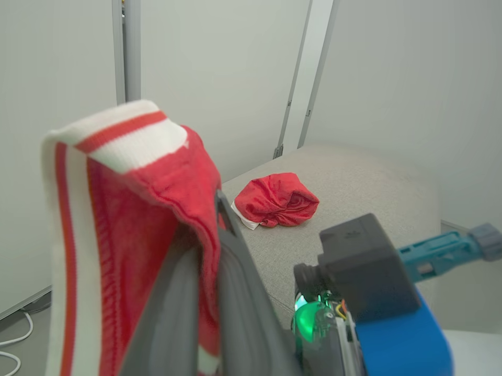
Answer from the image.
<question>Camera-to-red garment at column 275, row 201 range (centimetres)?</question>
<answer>About 52.0 cm</answer>
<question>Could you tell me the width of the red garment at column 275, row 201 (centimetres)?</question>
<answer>About 12.1 cm</answer>
